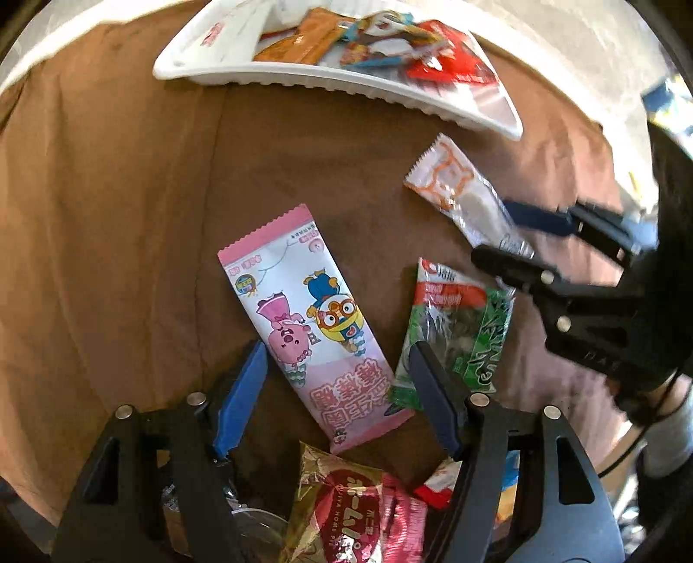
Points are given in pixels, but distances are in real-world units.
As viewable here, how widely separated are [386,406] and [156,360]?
13.0cm

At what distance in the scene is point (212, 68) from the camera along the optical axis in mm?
122

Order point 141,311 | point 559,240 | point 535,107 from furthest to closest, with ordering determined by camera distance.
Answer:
1. point 535,107
2. point 559,240
3. point 141,311

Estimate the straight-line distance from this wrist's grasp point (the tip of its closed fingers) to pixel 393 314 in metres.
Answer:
0.038

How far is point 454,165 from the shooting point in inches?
6.25

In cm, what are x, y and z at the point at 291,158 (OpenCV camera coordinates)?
(-2.8, -7.1, 15.0)

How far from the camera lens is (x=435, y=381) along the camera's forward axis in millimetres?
86

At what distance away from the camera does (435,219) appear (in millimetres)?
161

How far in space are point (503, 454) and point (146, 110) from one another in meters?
0.267

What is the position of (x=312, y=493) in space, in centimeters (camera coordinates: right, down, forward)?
(-1.2, 10.3, 9.5)

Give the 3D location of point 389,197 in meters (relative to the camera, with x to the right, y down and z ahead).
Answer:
(0.031, -0.048, 0.157)

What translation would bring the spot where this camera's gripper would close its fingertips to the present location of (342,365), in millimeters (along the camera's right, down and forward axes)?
(2, 11, 0)

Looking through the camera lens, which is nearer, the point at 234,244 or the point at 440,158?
the point at 234,244

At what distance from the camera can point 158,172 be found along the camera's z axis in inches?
5.22

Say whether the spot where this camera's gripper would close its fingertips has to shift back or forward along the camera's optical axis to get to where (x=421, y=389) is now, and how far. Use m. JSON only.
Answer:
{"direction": "back", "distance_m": 0.032}

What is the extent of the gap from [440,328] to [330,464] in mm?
94

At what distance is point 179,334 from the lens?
0.124 m

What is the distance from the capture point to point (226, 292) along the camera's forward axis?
0.133 meters

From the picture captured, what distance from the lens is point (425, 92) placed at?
0.464 feet

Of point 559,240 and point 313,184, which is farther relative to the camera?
point 559,240

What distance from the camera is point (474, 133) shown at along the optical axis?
0.593 ft

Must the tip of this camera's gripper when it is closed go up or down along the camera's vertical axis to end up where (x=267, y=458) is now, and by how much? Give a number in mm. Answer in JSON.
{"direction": "down", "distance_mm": 68}

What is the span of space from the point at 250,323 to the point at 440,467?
148 millimetres

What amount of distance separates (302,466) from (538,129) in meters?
0.372

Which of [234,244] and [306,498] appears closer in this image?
[306,498]

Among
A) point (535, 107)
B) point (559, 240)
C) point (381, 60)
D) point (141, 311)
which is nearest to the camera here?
point (141, 311)

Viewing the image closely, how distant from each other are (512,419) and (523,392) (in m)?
0.130
